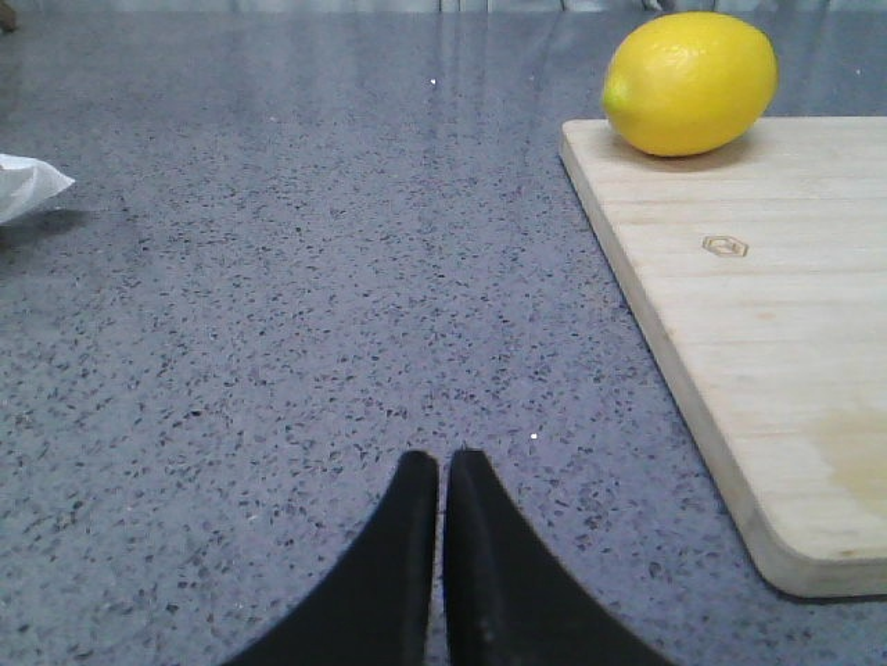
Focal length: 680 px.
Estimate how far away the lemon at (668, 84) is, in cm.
30.3
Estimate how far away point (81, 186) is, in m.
0.351
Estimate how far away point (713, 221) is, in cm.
28.7
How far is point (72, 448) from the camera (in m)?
0.207
